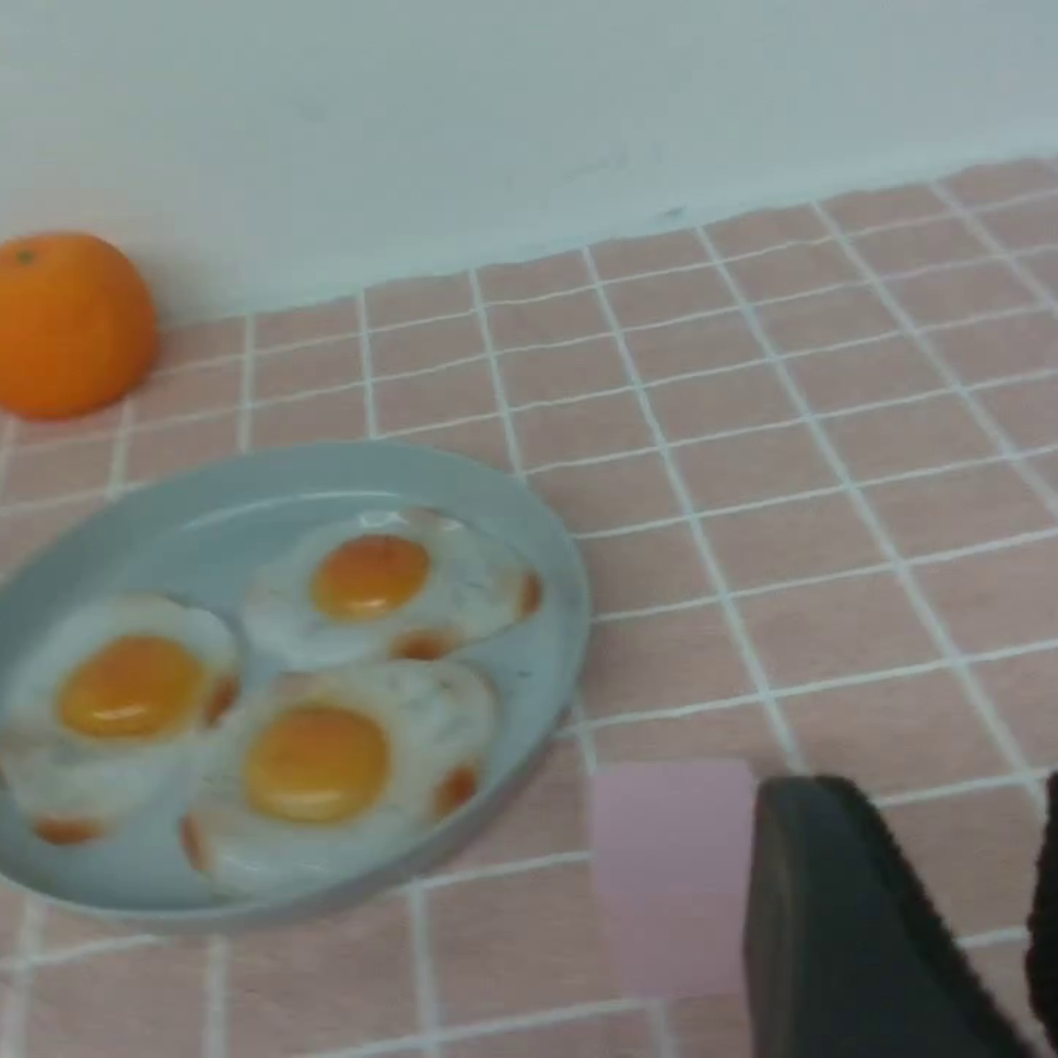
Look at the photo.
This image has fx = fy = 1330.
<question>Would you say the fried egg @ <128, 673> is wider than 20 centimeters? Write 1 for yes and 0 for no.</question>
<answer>0</answer>
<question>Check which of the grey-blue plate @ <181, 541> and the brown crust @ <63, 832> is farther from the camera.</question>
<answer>The grey-blue plate</answer>
